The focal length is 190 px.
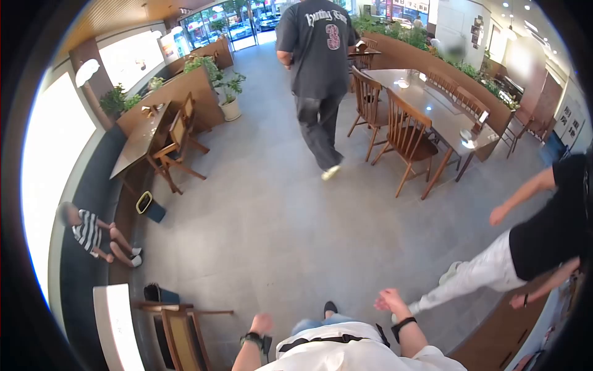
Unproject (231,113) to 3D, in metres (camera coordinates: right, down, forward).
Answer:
(-1.058, -1.008, 2.224)

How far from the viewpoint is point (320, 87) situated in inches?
42.48

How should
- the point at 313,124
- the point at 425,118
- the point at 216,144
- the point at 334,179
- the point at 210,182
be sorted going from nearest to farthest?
the point at 425,118 → the point at 313,124 → the point at 334,179 → the point at 210,182 → the point at 216,144

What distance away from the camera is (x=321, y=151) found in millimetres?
1436

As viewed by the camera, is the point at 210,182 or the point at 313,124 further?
the point at 210,182

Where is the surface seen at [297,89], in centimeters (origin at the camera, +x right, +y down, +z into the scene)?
(-8.4, -64.6, 110.8)

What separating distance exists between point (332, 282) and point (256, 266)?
0.564 metres

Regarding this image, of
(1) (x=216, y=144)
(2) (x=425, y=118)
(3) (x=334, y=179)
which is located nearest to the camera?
(2) (x=425, y=118)

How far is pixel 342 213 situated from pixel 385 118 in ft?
4.030

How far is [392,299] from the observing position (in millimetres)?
488

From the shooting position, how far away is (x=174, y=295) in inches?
43.29

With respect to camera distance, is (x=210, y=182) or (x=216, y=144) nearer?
(x=210, y=182)

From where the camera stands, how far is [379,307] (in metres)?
0.536

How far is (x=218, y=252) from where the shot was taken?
130.3cm

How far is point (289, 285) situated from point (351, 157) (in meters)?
1.249

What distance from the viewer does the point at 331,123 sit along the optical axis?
1.499m

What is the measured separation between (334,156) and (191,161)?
1691 mm

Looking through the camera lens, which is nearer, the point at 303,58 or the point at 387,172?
the point at 303,58

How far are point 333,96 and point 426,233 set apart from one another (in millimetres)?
1288

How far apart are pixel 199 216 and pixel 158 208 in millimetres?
628

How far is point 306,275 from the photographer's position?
1.248 meters

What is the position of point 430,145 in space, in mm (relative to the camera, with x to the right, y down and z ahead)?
(1003, -365, 1325)

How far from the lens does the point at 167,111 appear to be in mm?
1543
